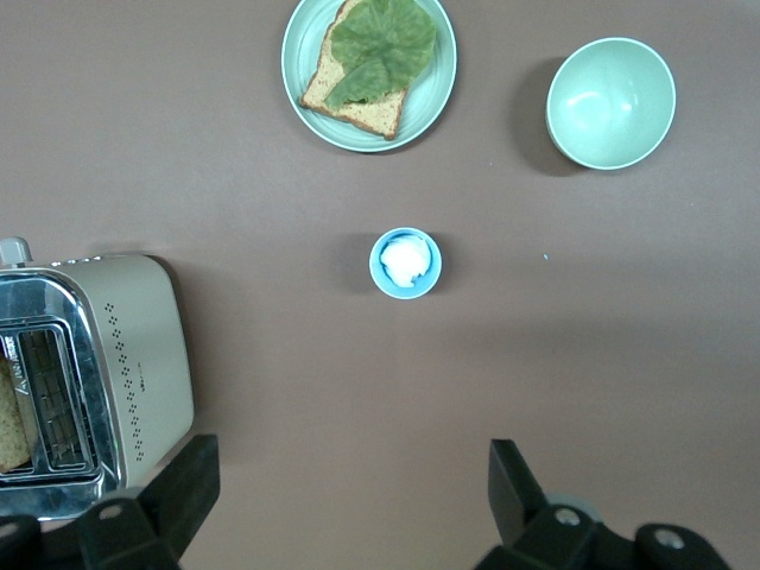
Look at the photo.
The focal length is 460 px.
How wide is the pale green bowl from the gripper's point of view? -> roughly 132 mm
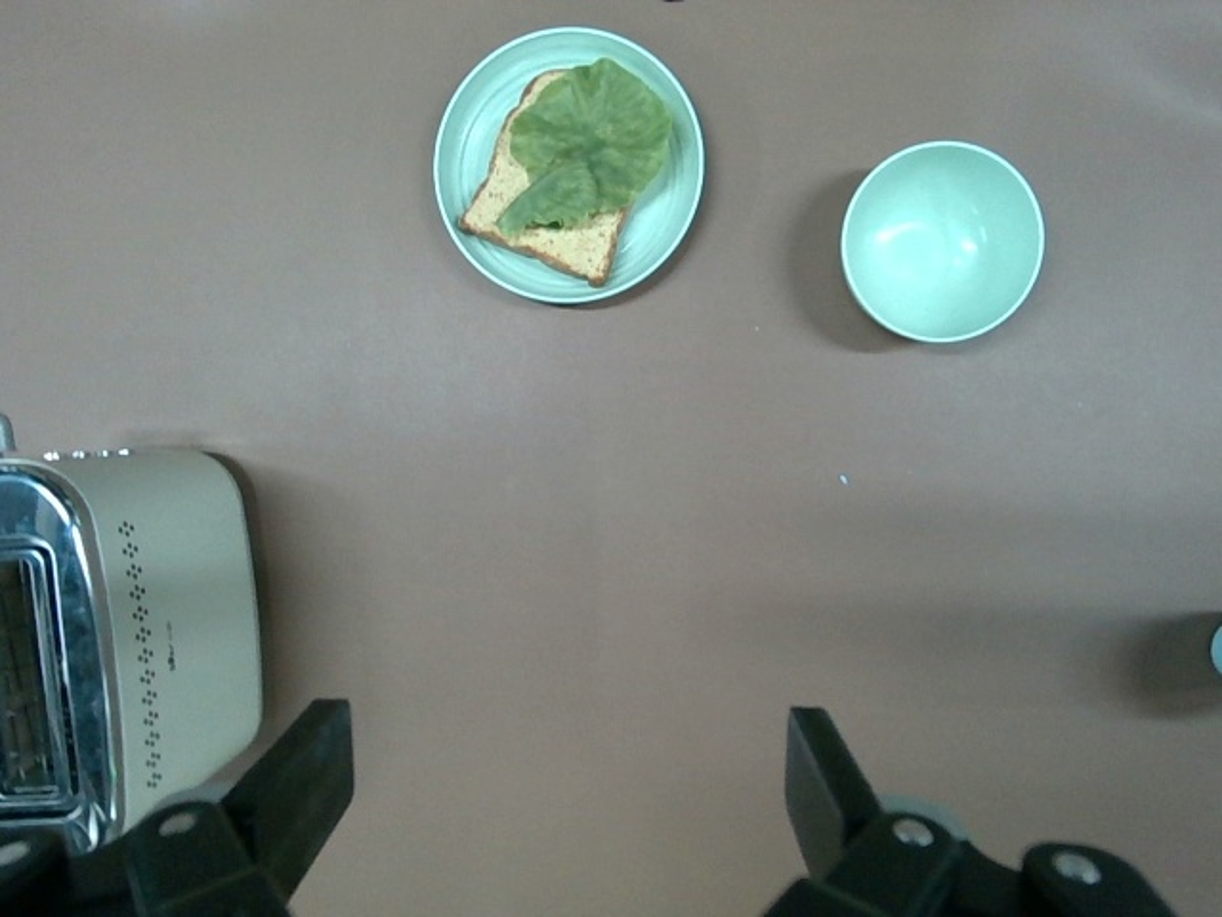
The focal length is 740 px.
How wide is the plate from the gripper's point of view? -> roughly 201 mm
